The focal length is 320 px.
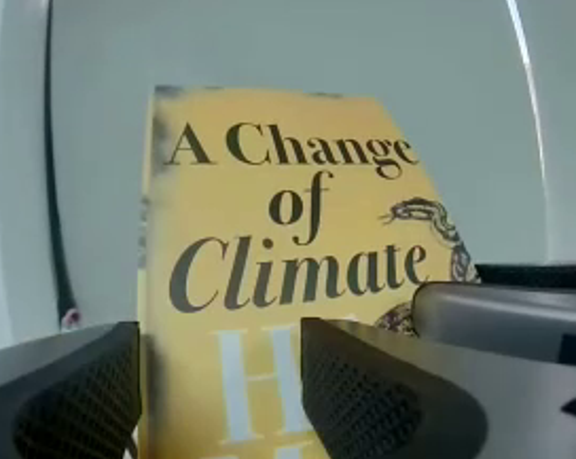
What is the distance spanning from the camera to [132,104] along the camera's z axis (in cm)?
94.5

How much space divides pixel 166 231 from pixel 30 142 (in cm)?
122.6

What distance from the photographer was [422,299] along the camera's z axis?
0.144 metres

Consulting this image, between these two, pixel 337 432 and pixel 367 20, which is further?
pixel 367 20

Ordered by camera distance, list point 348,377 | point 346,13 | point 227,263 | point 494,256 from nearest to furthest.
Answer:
1. point 348,377
2. point 227,263
3. point 346,13
4. point 494,256

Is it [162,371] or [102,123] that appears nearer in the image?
[162,371]

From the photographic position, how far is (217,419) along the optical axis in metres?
0.098

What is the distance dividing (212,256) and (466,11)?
117.6cm

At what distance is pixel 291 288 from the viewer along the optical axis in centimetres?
12.0

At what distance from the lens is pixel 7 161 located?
803 millimetres

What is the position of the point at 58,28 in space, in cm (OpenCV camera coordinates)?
(-89.8, -78.4, 89.0)

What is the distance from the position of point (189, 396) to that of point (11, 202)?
117.1 centimetres

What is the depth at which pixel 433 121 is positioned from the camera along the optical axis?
917mm

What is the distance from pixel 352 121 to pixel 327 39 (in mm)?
900

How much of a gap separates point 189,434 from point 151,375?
2.2 centimetres

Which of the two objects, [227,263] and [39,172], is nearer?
[227,263]

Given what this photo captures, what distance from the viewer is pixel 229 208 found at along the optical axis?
122mm

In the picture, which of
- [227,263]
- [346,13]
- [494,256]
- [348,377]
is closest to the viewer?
[348,377]

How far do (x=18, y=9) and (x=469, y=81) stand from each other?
1.604m

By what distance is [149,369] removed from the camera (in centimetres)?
9.7

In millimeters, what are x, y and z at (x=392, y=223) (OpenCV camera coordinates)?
(46, -2, 143)

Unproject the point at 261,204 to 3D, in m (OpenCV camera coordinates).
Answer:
(-0.010, -0.010, 0.127)

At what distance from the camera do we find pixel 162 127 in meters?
0.125
